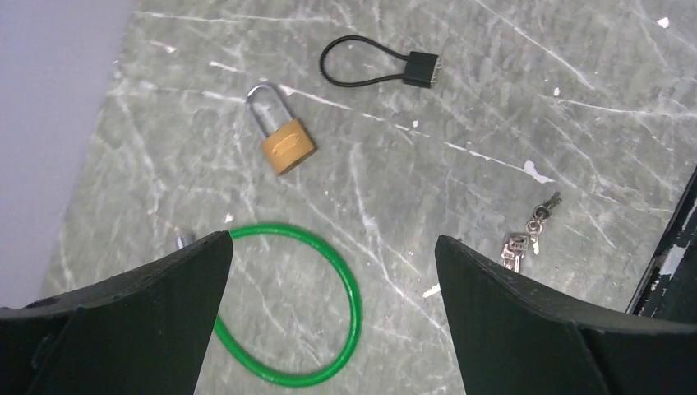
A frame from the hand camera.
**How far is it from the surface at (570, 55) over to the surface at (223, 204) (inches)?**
16.7 in

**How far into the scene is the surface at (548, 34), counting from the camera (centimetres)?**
35.7 cm

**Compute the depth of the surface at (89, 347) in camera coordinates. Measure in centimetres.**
6.9 cm

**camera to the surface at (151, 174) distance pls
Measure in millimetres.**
493 mm

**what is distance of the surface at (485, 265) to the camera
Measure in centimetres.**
10.6 cm

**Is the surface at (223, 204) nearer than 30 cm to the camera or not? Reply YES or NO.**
NO

